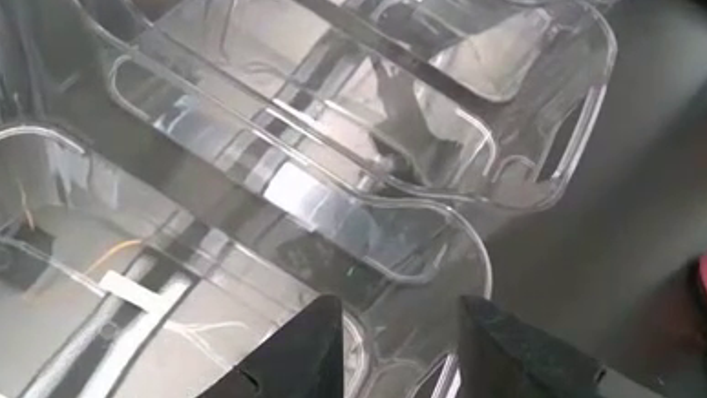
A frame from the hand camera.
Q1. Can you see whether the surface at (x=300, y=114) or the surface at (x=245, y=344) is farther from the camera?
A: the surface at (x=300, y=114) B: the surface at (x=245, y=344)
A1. A

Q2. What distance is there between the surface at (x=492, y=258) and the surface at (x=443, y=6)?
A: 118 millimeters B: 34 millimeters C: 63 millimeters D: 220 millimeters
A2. D

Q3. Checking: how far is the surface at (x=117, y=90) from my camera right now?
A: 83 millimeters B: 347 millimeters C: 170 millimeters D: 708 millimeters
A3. B

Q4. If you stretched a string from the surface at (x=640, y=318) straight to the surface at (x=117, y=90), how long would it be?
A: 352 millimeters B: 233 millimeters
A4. A

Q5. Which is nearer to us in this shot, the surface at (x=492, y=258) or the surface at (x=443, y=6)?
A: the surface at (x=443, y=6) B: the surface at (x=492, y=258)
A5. B

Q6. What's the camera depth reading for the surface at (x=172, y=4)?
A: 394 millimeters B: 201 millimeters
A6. A

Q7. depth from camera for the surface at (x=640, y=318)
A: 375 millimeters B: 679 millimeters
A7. A

